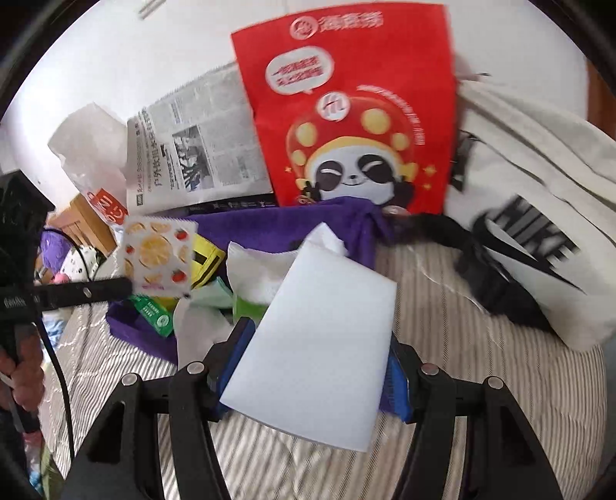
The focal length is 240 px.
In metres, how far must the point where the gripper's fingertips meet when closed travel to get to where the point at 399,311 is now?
0.12

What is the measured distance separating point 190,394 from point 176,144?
0.37 m

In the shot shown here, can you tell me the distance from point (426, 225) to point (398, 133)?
0.378 feet

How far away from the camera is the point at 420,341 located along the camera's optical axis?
0.19 m

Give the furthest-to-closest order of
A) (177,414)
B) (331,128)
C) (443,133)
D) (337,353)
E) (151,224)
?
1. (331,128)
2. (443,133)
3. (151,224)
4. (337,353)
5. (177,414)

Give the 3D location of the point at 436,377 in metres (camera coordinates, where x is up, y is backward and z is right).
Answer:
(-0.042, -0.069, 0.044)

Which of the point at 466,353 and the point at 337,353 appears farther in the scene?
the point at 466,353

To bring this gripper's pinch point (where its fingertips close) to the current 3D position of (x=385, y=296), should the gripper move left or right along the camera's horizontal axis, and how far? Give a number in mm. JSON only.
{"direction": "right", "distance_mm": 32}

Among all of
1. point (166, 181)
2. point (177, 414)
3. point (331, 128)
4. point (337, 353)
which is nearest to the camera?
point (177, 414)

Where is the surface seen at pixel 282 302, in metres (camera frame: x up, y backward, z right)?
(-0.016, -0.092, -0.012)

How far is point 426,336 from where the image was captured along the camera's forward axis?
0.631 feet

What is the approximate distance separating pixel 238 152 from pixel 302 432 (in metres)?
0.32

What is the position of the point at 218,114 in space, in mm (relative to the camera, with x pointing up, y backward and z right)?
(194, -251, -124)

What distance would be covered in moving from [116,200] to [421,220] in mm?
495

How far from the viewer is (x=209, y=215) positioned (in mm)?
333

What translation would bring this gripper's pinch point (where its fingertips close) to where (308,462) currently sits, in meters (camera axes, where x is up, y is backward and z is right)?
(-0.121, -0.006, -0.004)

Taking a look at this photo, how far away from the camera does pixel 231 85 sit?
0.22 metres

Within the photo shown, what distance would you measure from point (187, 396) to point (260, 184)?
300 millimetres

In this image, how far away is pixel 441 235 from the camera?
258 mm

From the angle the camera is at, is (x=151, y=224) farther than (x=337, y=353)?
Yes

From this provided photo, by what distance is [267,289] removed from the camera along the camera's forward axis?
0.606ft

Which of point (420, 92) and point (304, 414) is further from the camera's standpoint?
point (420, 92)

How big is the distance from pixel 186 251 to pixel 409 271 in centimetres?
22.1

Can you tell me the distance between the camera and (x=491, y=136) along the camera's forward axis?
0.527 ft

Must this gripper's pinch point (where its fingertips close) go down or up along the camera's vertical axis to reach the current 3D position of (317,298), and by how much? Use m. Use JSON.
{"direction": "up", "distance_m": 0.022}

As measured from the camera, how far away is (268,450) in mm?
146

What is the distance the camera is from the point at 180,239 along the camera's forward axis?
169 millimetres
